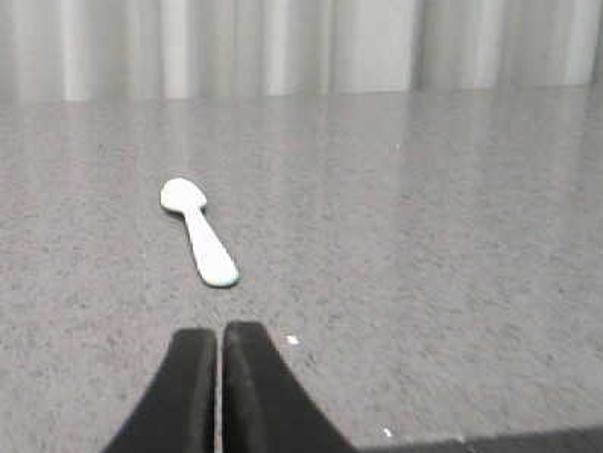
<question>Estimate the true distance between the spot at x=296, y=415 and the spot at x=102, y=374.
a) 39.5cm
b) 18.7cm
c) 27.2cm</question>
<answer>c)</answer>
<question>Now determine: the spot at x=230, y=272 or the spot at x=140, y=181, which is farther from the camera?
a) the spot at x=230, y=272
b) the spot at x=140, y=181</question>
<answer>b)</answer>
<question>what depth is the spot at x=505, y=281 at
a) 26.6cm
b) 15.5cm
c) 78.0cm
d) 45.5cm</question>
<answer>d)</answer>
